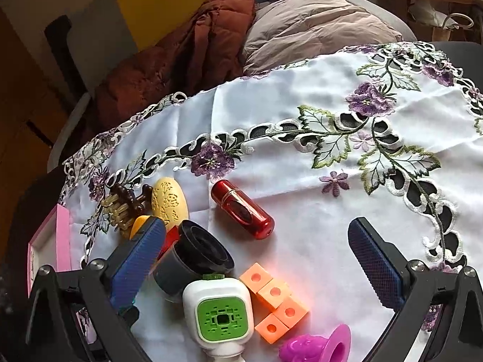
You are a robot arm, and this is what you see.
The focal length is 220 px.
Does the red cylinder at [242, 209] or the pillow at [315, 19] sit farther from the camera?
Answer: pillow
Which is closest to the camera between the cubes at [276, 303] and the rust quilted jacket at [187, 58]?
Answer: cubes
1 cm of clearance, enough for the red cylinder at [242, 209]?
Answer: No
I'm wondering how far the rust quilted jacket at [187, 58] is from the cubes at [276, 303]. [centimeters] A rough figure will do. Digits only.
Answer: 56
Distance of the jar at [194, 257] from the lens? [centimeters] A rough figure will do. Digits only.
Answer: 15
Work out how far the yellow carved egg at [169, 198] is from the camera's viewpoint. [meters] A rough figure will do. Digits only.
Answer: 0.21
